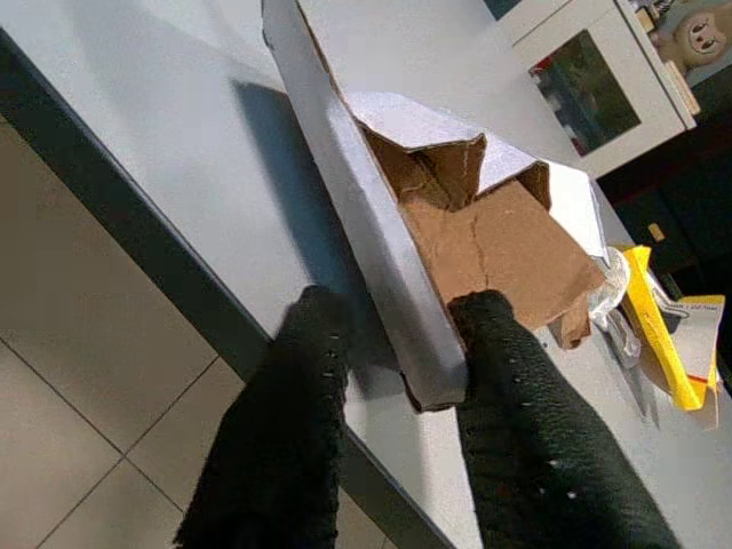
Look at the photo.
the point at (685, 109) distance from viewpoint: 91.1 centimeters.
camera range to the point at (675, 328): 34.0 centimeters.
the point at (324, 342) compared to the point at (117, 448), nearer: The point at (324, 342).
greater camera distance (the point at (386, 232), the point at (307, 281)): The point at (307, 281).
